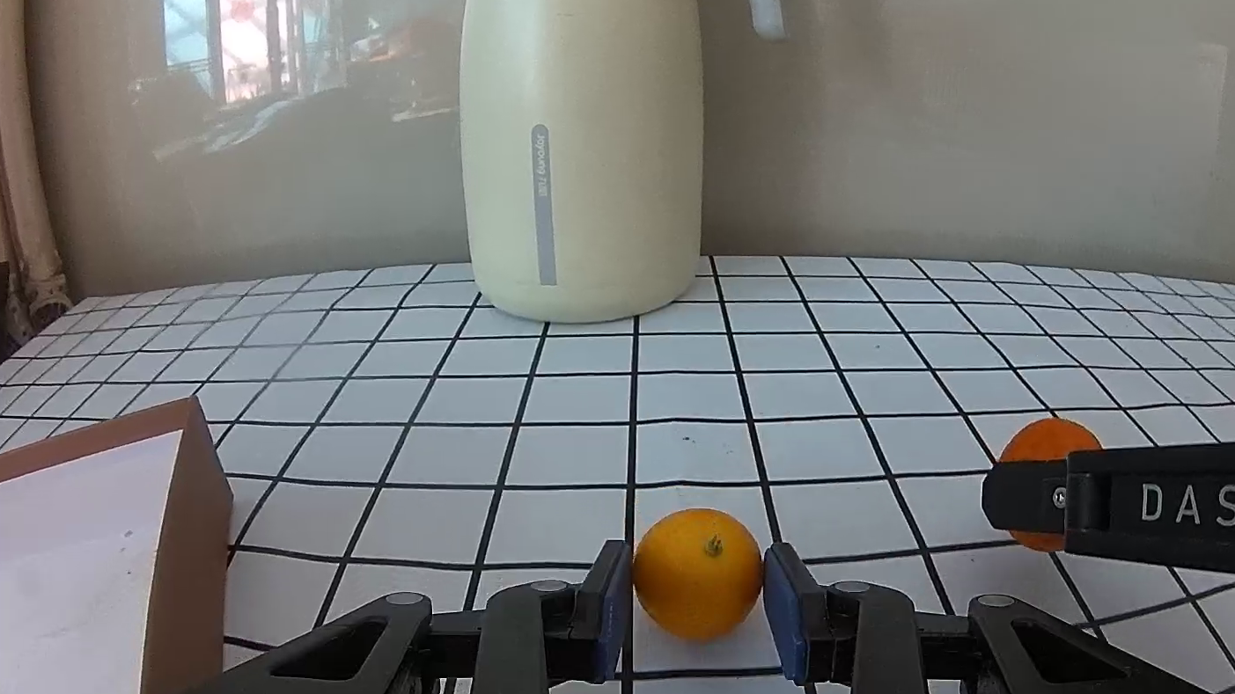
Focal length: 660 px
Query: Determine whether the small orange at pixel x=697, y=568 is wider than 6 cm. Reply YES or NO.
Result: NO
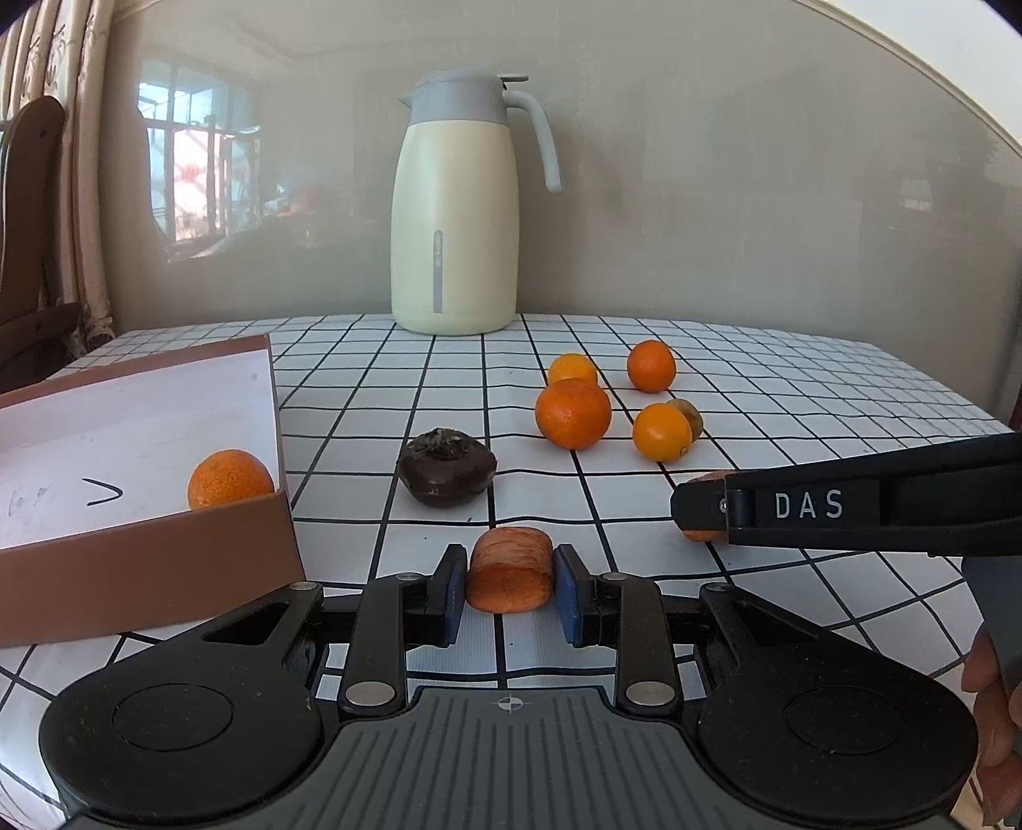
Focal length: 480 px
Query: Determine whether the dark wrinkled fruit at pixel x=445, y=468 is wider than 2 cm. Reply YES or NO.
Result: YES
